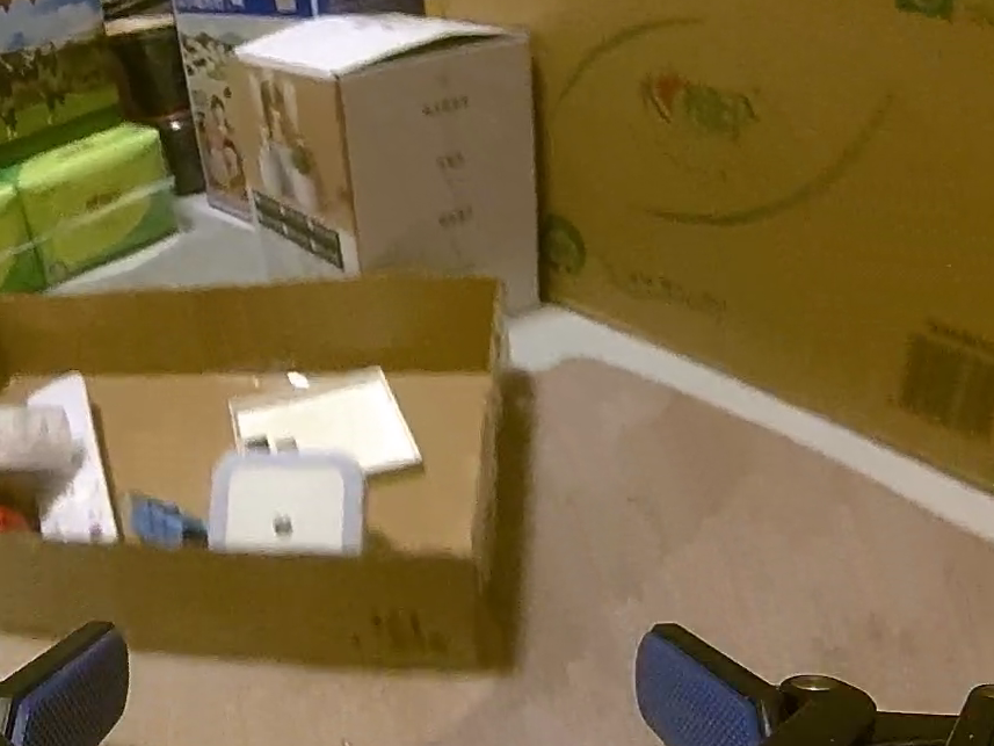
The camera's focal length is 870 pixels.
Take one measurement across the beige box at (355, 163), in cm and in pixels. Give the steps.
True span ≈ 17.5 cm
Edge pixels: (245, 163), (534, 163)
Apparent span = 534 − 245 = 289 px
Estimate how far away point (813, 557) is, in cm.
35.0
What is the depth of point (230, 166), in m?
0.70
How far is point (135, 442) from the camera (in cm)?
47.1
